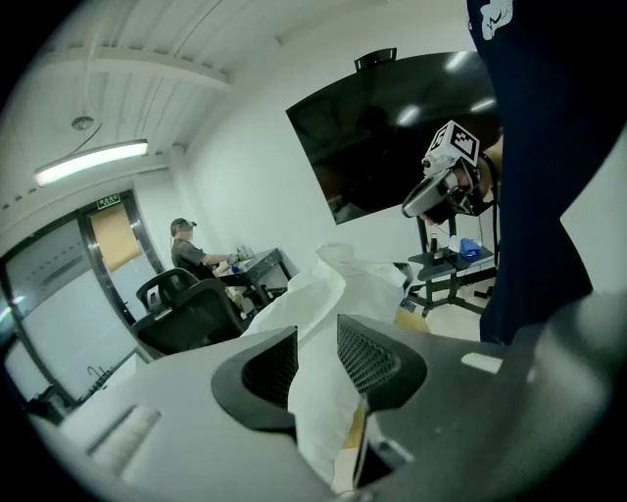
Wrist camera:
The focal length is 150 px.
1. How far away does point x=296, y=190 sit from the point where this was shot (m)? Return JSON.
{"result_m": 1.308}
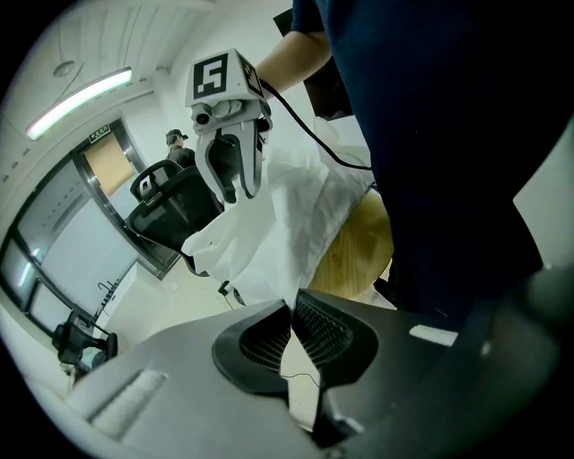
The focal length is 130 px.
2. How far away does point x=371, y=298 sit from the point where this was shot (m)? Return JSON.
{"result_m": 0.763}
